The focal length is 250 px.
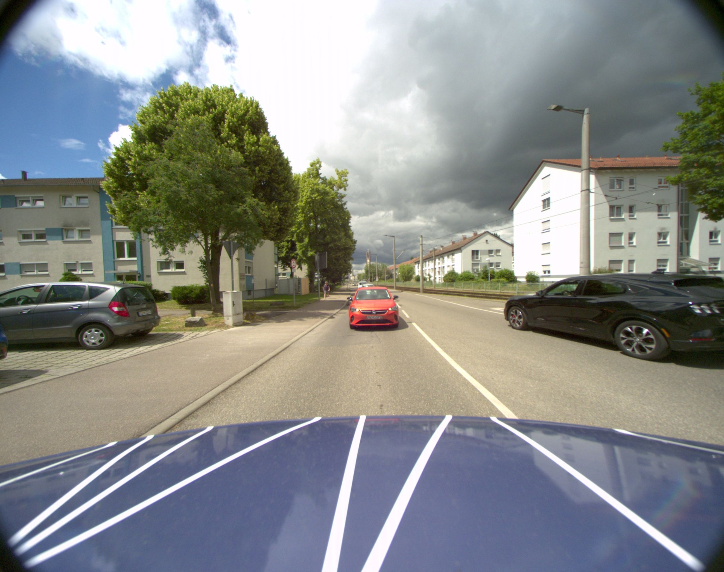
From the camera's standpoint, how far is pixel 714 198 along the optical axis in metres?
14.8

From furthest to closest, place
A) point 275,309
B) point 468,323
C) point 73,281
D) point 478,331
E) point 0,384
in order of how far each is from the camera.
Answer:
point 73,281, point 275,309, point 468,323, point 478,331, point 0,384

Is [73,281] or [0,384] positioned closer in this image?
[0,384]

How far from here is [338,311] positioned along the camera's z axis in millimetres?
15308

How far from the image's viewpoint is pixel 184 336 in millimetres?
7990

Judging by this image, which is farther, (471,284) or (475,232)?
(475,232)

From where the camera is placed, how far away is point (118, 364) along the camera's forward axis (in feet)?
17.7

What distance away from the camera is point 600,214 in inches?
982

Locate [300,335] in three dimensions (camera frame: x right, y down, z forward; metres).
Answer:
(-2.11, 1.54, 8.47)

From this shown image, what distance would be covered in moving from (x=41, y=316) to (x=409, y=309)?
1378 centimetres

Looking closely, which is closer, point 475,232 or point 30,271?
point 30,271

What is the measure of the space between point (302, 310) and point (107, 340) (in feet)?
32.4

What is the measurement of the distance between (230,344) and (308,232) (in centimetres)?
2604

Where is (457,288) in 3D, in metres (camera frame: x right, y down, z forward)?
(13.88, -0.10, 37.61)

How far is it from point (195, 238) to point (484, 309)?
15117 millimetres

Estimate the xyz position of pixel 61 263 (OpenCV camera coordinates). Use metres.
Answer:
(-24.06, -2.03, 20.24)

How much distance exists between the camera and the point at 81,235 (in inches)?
803

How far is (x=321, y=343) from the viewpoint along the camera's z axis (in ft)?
24.2

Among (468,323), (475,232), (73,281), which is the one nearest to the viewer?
(468,323)

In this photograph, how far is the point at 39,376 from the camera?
4.67m

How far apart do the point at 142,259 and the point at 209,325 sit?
55.9 ft

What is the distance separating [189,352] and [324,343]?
10.9ft

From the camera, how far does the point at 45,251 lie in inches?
794
